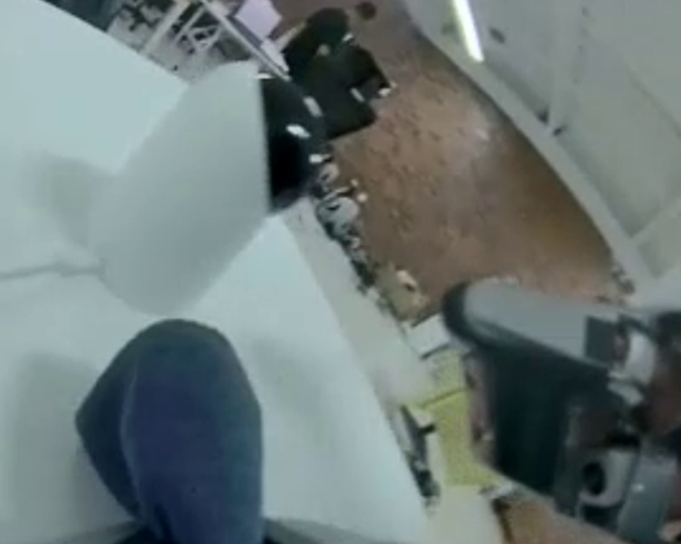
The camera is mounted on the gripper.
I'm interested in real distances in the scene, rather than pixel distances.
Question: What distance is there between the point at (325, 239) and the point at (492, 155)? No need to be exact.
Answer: Approximately 2.39 meters

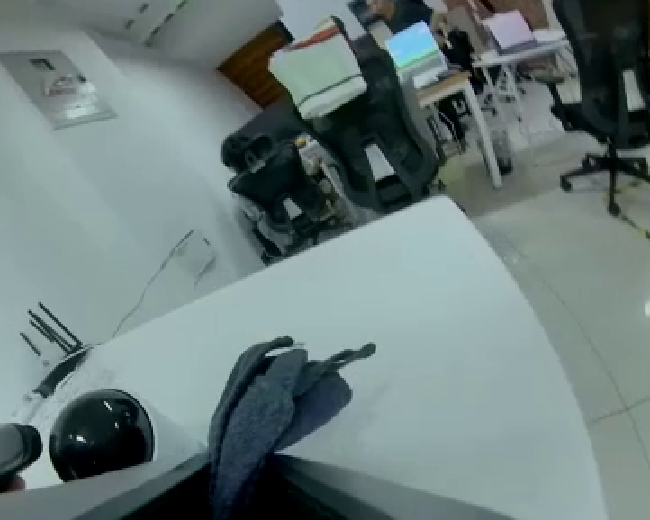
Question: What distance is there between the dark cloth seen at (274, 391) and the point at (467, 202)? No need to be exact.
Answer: Approximately 2.02 meters

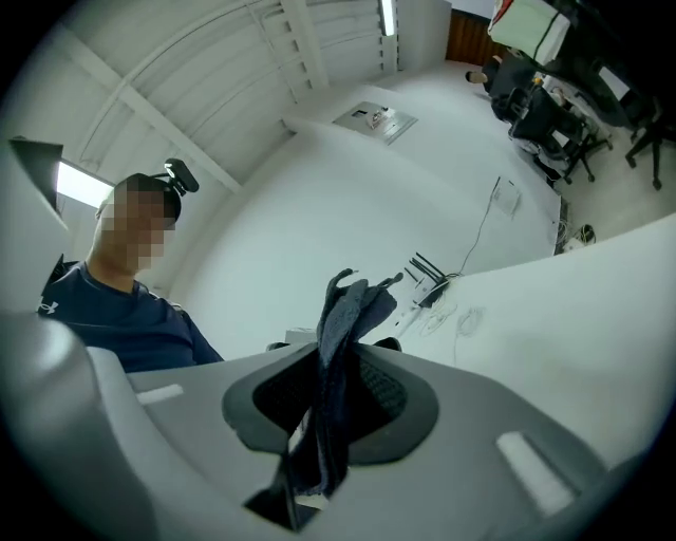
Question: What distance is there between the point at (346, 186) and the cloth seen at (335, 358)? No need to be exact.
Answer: Approximately 1.30 meters

